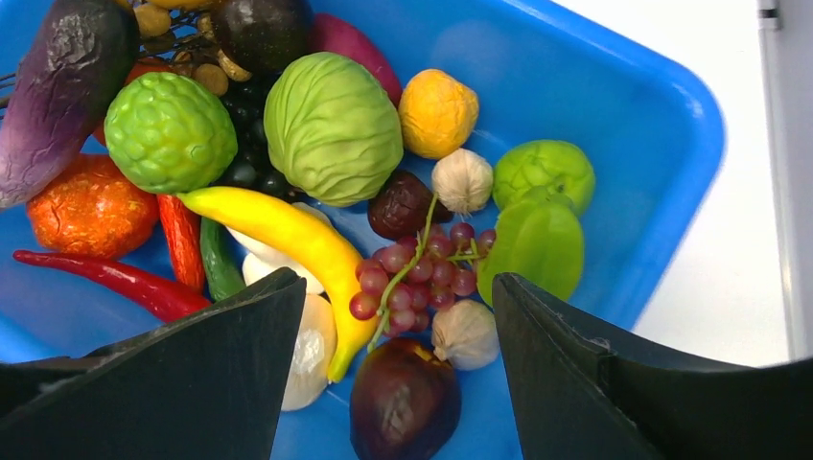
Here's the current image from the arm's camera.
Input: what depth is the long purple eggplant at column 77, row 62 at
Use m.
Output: 0.213 m.
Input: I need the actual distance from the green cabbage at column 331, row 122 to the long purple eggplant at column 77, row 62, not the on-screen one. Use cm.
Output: 13.3 cm.
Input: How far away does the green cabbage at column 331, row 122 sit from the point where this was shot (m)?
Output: 0.237 m.
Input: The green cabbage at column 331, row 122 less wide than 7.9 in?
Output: Yes.
